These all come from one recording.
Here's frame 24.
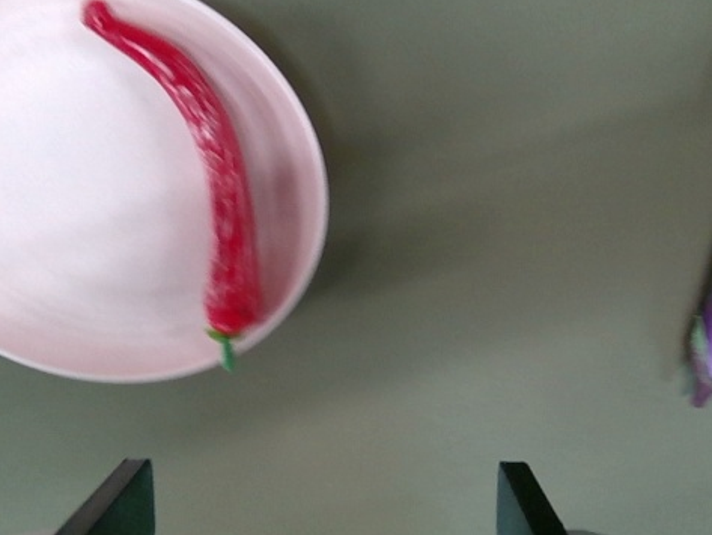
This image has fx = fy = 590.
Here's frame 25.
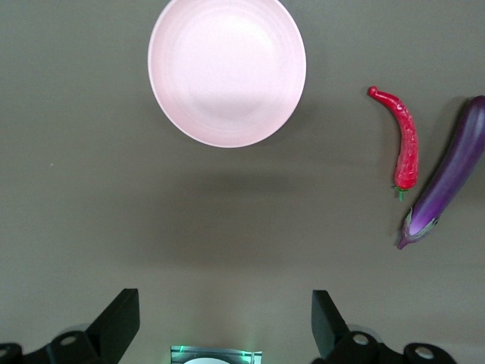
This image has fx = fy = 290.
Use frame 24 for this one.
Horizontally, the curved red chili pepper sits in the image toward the left.
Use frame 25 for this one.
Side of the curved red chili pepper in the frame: right.
